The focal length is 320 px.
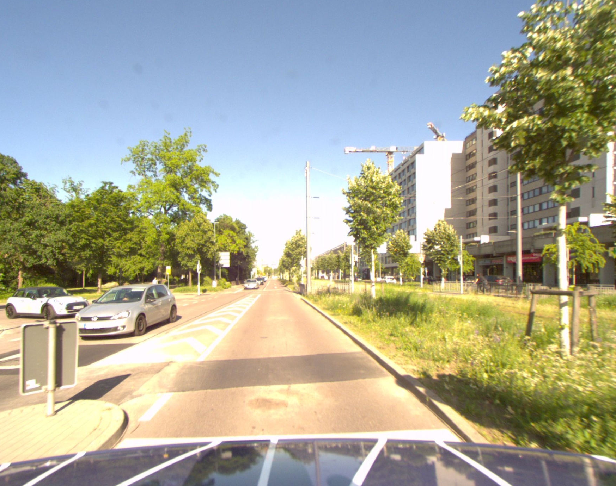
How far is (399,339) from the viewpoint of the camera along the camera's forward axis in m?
7.30

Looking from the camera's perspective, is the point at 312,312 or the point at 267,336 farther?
the point at 312,312

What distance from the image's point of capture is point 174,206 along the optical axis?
1791 inches

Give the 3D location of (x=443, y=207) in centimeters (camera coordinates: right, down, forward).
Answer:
(3219, -815, 8335)

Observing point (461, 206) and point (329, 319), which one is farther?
point (461, 206)

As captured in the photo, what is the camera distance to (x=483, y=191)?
7390 cm

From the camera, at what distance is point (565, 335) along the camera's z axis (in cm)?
512

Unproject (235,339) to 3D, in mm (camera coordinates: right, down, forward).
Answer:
(-1988, 2619, 8320)

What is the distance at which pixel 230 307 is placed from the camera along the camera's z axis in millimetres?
16903

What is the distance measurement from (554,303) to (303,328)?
20.6ft

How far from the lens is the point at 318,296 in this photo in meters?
19.5

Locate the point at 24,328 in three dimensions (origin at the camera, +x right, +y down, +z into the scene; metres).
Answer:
(-10.93, 3.24, 10.96)

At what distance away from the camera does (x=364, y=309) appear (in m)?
10.1

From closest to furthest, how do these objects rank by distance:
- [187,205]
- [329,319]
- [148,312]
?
1. [148,312]
2. [329,319]
3. [187,205]

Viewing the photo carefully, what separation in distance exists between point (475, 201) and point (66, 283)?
85.3m

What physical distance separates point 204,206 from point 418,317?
42.1m

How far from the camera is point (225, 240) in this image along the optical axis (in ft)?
162

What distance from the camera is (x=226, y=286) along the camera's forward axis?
43414mm

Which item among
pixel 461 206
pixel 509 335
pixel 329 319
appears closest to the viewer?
pixel 509 335

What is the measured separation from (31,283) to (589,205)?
69.0m

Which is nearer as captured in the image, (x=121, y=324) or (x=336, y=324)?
(x=121, y=324)

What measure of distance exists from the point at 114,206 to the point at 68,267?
34.4ft

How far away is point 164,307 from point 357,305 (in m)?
6.73
